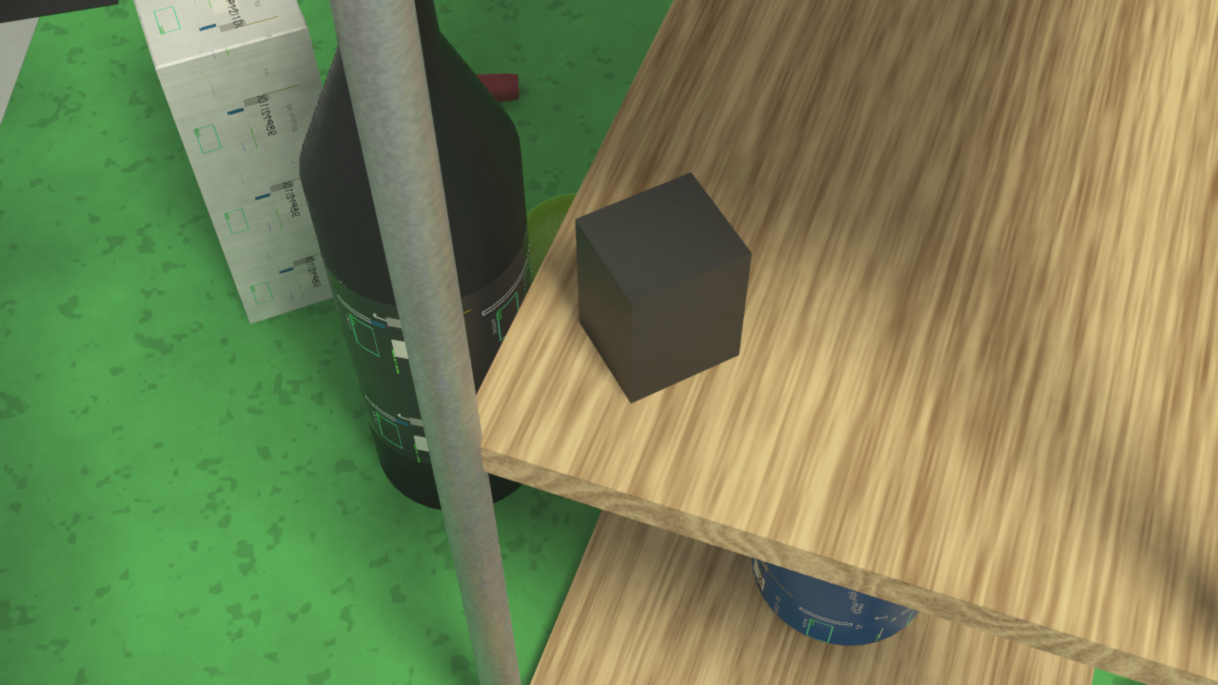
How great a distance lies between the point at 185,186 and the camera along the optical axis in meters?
0.716

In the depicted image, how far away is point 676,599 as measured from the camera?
568 mm

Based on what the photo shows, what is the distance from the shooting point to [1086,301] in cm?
38.1

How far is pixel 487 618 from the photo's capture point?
1.416 ft

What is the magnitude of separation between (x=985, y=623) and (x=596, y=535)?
0.268 metres

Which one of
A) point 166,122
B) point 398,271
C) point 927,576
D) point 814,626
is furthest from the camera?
point 166,122

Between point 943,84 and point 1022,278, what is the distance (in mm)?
77

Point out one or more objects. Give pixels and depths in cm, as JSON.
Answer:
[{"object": "box", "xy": [245, 135], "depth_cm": 57.2}]

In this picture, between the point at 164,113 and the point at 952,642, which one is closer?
the point at 952,642

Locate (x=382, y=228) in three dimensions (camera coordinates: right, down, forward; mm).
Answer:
(-46, -23, 281)

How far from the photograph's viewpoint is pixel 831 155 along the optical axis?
412 millimetres

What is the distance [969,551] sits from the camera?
0.337 metres

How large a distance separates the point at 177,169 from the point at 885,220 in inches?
17.65

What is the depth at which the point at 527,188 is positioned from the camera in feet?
2.340

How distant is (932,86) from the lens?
428 mm

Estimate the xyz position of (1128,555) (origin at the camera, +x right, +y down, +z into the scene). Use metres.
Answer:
(0.126, 0.052, 0.336)

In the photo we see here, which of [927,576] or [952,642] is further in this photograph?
[952,642]

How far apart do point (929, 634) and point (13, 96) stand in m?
0.553
